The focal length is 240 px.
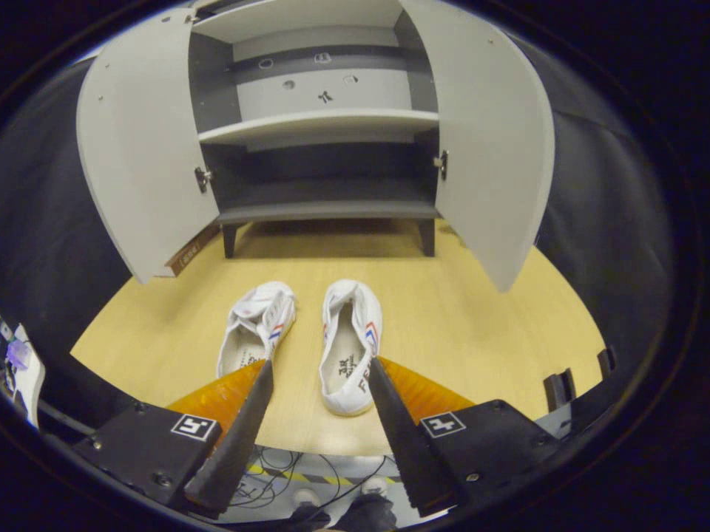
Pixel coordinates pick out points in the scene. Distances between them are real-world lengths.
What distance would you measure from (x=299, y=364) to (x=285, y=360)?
23 mm

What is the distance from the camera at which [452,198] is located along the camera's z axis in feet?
1.198

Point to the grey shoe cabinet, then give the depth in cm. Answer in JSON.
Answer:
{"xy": [327, 210], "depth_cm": 44.3}

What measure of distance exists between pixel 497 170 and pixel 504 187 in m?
0.026

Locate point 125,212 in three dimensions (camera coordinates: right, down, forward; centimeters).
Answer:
(-29.5, -8.6, 19.1)

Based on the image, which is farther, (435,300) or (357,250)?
(357,250)

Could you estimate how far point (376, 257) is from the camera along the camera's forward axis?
0.525m

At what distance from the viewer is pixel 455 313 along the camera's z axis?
0.378m

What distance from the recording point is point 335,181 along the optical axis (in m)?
0.624

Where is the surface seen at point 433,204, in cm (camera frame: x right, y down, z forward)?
(17.0, -14.7, 46.9)

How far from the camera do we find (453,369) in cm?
28.7

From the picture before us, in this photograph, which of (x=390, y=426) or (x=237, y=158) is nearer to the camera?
(x=390, y=426)

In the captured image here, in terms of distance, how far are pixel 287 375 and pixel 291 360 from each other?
29mm

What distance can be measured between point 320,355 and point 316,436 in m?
0.135

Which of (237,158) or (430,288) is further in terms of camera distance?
(237,158)

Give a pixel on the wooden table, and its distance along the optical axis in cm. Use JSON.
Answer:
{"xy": [467, 317], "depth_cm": 36.9}

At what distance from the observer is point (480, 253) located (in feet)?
1.008

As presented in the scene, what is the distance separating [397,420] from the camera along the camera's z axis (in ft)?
0.272

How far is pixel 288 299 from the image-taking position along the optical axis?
13.99 inches
